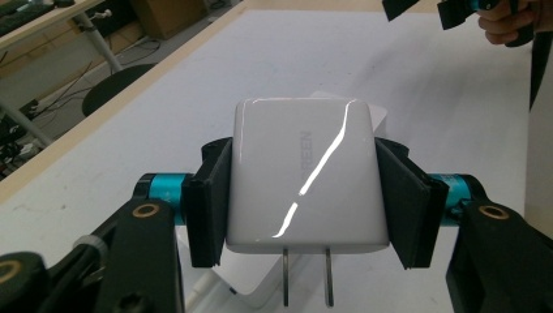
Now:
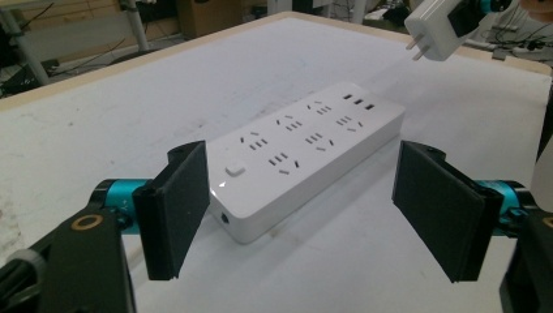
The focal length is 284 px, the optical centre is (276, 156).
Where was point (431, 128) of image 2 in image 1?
[416, 118]
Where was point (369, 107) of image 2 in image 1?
hidden
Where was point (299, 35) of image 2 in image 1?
[263, 32]
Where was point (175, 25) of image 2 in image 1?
[138, 29]
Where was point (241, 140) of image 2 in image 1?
hidden
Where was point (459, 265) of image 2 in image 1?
on the gripper
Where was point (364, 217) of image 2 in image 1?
hidden
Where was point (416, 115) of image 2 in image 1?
[399, 105]
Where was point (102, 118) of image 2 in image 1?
[91, 191]
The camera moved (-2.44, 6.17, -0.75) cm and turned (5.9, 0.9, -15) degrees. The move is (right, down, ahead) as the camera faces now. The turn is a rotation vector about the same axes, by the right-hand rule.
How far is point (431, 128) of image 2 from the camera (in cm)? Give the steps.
Match in image 1: (416, 118)
Lens distortion: small
Without the rotation = (416, 118) rotated by (-5.9, -0.9, 15) degrees = (412, 184)
Shift in y = 184 − 128 = 56 px
Pixels from centre = 184 − 156 = 28 px
Depth = (focal length × move down − pixels from centre × move ahead) ÷ shift = (284 × 6.17 − 28 × (-0.75)) ÷ 56 = (1752.28 − (-21)) ÷ 56 = 1773.28 ÷ 56 = 31.7 cm
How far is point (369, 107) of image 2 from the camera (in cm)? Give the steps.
Match in image 1: hidden, so can't triangulate
Depth by eye ≈ 29.2 cm
